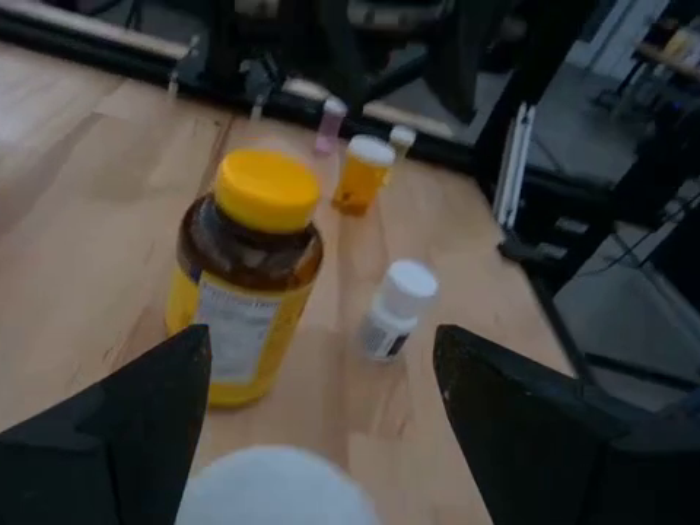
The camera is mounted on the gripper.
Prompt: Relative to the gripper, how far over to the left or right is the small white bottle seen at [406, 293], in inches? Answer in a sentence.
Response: The left-right offset of the small white bottle seen at [406, 293] with respect to the end effector is 2.6 inches to the right.

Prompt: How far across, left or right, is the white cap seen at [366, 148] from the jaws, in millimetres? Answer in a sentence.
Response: The left/right displacement of the white cap seen at [366, 148] relative to the tool tip is 68 millimetres to the right.

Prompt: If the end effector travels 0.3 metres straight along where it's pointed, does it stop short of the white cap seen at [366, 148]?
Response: Yes

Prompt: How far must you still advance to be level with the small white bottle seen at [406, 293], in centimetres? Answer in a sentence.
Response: In the gripper's forward direction, the gap from the tips to the small white bottle seen at [406, 293] measures 18.1 centimetres.

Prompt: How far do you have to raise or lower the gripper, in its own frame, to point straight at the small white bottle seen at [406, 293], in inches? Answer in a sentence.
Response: The up/down move of the end effector in its own frame that lines it up with the small white bottle seen at [406, 293] is 2.5 inches down.

